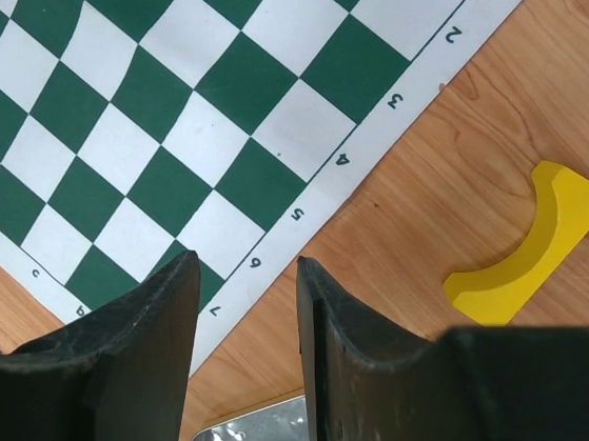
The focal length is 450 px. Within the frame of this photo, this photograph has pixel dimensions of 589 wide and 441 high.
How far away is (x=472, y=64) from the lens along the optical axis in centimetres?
20.7

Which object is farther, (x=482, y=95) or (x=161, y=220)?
(x=161, y=220)

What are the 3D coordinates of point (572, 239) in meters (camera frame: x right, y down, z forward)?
(0.115, 0.008, 0.194)

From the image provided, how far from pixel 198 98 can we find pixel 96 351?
0.18 metres

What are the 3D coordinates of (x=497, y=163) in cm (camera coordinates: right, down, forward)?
(9.4, -2.7, 21.5)

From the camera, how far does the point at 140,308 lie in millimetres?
93

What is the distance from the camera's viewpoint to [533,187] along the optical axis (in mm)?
216

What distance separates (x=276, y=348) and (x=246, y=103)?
135 millimetres

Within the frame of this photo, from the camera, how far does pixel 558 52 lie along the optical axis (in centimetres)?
20.1

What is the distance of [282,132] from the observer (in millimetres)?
225

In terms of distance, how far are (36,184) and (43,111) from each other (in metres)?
0.04

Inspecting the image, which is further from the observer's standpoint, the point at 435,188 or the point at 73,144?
the point at 73,144

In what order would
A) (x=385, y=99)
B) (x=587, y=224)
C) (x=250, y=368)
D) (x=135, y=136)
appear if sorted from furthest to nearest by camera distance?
(x=250, y=368) → (x=135, y=136) → (x=385, y=99) → (x=587, y=224)

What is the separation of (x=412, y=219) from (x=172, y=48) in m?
0.15

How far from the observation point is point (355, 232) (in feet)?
0.77

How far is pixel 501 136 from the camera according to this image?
0.21 metres

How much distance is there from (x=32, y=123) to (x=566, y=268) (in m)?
0.29

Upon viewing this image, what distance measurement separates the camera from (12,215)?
263 millimetres

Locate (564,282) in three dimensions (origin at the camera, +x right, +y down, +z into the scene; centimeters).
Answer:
(12.8, 2.9, 22.3)

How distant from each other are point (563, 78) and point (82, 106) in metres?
0.24

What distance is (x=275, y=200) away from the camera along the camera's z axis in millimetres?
235

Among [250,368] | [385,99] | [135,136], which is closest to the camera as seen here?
[385,99]

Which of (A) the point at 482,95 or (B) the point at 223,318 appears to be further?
(B) the point at 223,318
